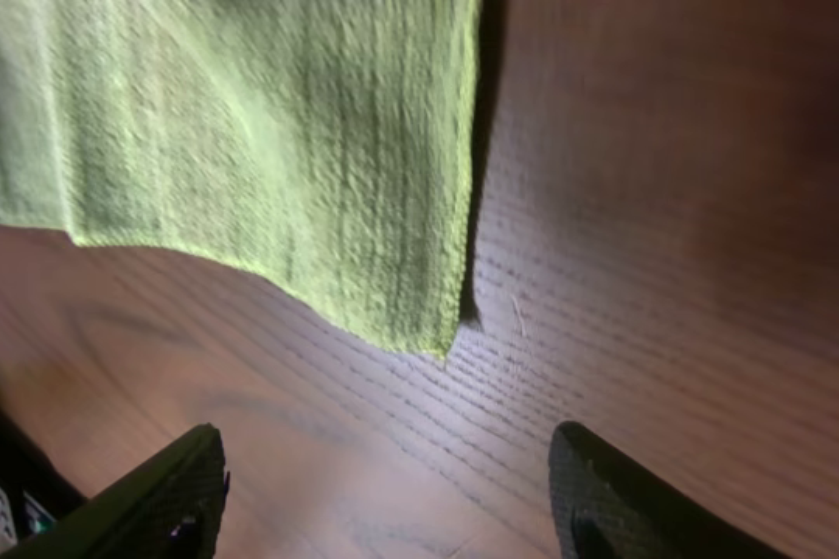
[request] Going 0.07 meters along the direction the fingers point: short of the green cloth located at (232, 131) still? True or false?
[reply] True
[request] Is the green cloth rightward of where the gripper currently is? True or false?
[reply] False
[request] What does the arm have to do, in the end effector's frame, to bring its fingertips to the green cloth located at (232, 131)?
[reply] Left: 0.051 meters, then up: 0.046 meters, then forward: 0.102 meters
